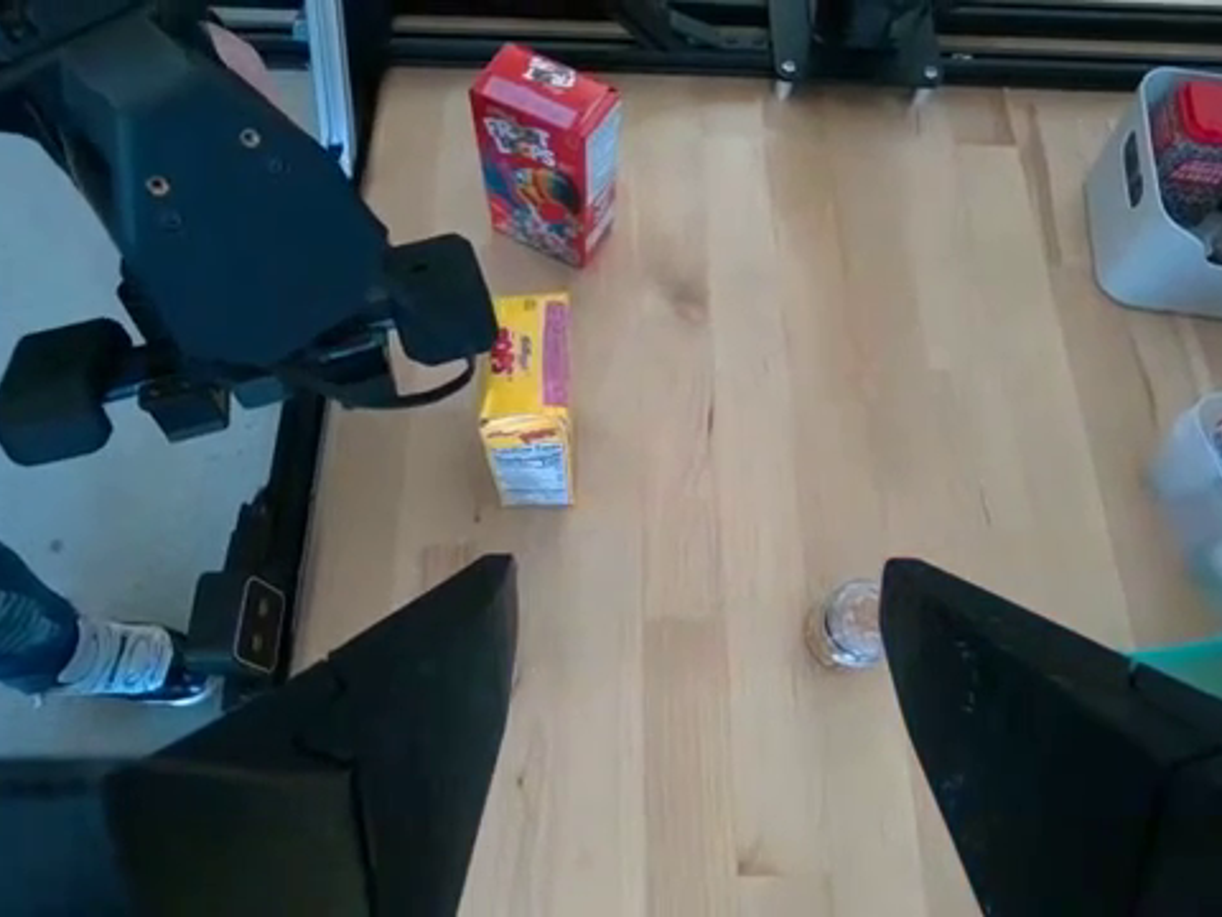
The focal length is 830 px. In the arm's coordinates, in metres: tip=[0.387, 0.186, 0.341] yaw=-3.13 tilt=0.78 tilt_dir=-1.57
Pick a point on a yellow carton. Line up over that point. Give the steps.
Yellow carton: at (528, 368)
Going straight down, the gripper lands at: (641, 767)
Error right in the image ≈ -0.055 m
Error up in the image ≈ 0.163 m
Image right, in the arm's axes = (cos(yaw), sin(yaw)) = (cos(-3.13), sin(-3.13)) = (-1.000, -0.012)
Image up, in the arm's axes = (-sin(yaw), cos(yaw)) = (0.012, -1.000)
Move = error right × image right + error up × image up = -0.055 × (-1.000, -0.012) + 0.163 × (0.012, -1.000) = (0.057, -0.162) m
Target = tip + move = (0.387, 0.186) + (0.057, -0.162) = (0.444, 0.024) m
Length of the move = √(0.057² + (-0.162)²) = 0.172 m
Lined up before the move (within 0.02 m)? 0.172 ≥ 0.02, so no
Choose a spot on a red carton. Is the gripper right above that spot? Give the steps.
Red carton: at (546, 110)
Going straight down, the gripper lands at: (641, 767)
Error right in the image ≈ -0.055 m
Error up in the image ≈ 0.322 m
Image right, in the arm's axes = (cos(yaw), sin(yaw)) = (cos(-3.13), sin(-3.13)) = (-1.000, -0.012)
Image up, in the arm's axes = (-sin(yaw), cos(yaw)) = (0.012, -1.000)
Move = error right × image right + error up × image up = -0.055 × (-1.000, -0.012) + 0.322 × (0.012, -1.000) = (0.059, -0.321) m
Target = tip + move = (0.387, 0.186) + (0.059, -0.321) = (0.446, -0.135) m
Length of the move = √(0.059² + (-0.321)²) = 0.326 m
Lined up (within 0.02 m)? 0.326 ≥ 0.02, so no
